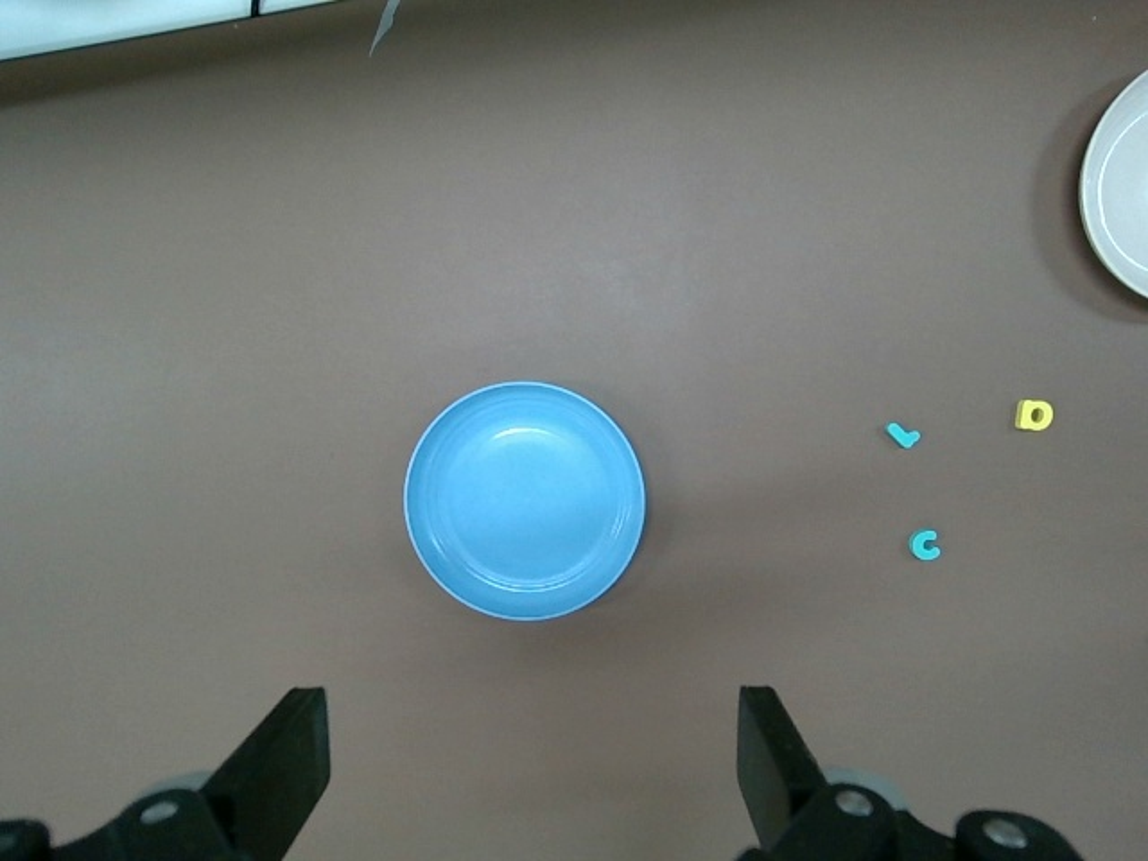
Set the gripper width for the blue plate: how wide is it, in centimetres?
~19.6 cm
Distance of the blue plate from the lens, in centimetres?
~58.4 cm
